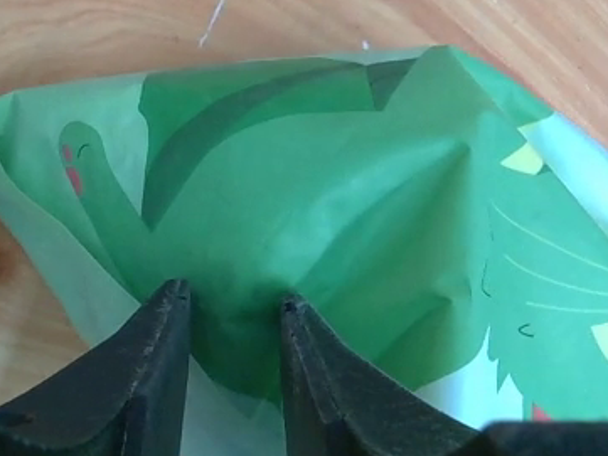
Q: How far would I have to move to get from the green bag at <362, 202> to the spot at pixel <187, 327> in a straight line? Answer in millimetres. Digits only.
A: 46
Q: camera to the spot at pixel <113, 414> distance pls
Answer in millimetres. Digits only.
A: 75
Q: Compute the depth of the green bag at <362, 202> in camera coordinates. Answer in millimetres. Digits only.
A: 143
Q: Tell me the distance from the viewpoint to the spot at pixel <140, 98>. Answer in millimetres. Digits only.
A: 150
